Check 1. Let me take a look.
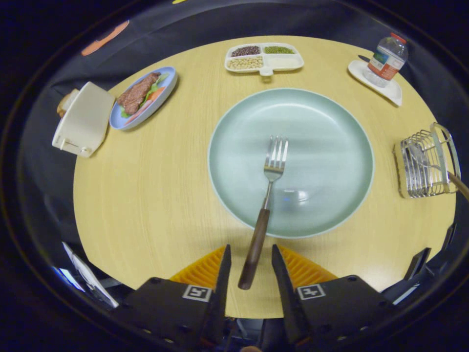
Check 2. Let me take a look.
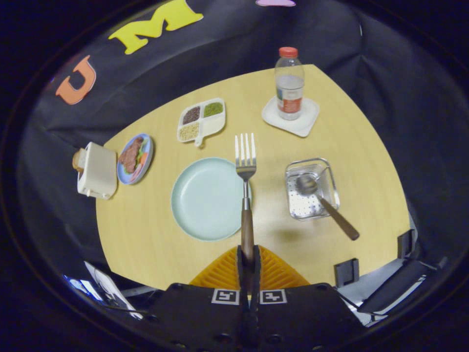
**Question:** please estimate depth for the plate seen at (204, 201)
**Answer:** 0.358 m

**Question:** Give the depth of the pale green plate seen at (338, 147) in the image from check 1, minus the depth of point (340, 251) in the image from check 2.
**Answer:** -0.060 m

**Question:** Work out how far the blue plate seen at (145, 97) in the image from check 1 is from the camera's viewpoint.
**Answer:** 0.259 m

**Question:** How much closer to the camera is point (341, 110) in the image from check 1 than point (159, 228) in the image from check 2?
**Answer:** 0.216 m

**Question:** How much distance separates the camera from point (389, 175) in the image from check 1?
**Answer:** 0.143 m

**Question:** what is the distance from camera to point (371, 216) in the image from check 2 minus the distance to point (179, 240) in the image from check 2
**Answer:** -0.117 m

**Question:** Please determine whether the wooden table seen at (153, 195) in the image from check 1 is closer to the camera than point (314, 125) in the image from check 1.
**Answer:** no

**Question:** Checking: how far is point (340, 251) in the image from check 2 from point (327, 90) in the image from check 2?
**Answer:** 0.519 m

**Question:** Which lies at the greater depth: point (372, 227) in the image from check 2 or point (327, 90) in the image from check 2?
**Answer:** point (327, 90) in the image from check 2

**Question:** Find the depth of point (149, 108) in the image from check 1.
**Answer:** 0.227 m

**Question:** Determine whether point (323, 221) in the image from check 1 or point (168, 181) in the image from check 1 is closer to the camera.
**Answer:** point (323, 221) in the image from check 1

